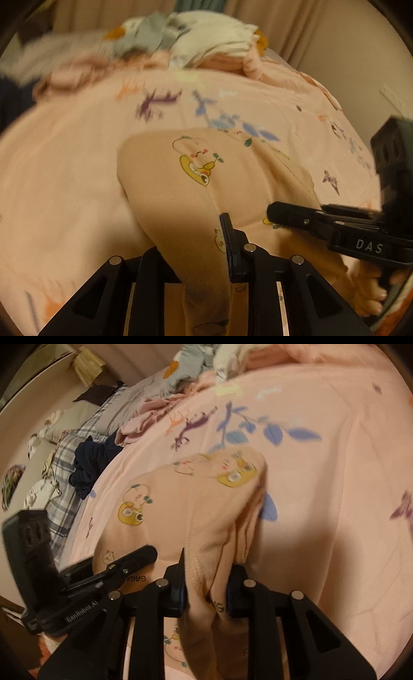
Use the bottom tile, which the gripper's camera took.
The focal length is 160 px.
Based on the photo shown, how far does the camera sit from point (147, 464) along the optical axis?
0.978ft

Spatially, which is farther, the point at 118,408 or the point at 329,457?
the point at 118,408

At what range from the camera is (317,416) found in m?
0.138

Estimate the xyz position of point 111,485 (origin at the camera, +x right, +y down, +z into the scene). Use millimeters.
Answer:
(-248, -73, 357)

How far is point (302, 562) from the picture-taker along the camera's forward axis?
9.4 centimetres

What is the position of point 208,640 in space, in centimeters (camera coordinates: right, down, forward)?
(0.1, 7.1, 6.8)

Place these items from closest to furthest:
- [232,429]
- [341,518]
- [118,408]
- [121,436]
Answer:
[341,518]
[232,429]
[121,436]
[118,408]

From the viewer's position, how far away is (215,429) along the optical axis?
22.9 cm

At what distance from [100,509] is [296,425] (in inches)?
17.30

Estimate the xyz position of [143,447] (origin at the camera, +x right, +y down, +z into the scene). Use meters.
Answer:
(-0.157, -0.166, 0.353)

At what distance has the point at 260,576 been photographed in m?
0.106

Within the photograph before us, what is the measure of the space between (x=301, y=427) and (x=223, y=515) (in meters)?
0.157

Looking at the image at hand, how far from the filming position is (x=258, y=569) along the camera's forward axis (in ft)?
0.360

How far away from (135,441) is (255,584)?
0.495 metres

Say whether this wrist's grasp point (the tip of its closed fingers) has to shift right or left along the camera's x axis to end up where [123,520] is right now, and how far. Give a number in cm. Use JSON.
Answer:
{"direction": "left", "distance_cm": 8.2}

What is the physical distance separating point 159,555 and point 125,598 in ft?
0.228

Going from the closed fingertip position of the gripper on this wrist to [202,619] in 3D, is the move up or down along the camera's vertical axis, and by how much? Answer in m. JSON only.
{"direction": "down", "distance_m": 0.018}

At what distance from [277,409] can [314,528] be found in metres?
0.185

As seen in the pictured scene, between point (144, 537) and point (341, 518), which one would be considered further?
point (144, 537)

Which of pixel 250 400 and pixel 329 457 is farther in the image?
pixel 250 400

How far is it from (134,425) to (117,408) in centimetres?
44.8

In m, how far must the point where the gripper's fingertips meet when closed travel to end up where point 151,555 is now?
0.050

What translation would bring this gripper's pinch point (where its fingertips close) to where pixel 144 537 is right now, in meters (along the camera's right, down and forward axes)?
(-0.058, -0.015, 0.008)

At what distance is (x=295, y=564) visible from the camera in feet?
0.317

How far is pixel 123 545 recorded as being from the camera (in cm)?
13.5

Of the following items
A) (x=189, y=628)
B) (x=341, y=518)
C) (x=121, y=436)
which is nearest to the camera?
(x=189, y=628)

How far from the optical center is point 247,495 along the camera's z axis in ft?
0.322
